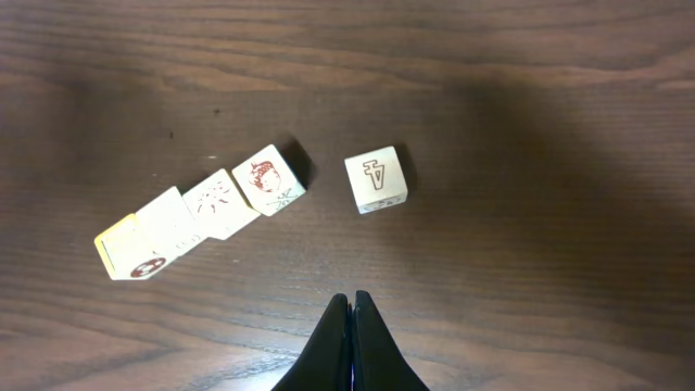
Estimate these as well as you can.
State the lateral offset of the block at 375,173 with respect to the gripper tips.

Right 1.7 centimetres

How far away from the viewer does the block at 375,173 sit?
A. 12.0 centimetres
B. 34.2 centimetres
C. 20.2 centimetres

C

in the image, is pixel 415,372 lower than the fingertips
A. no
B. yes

B

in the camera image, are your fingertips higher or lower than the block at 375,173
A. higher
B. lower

B

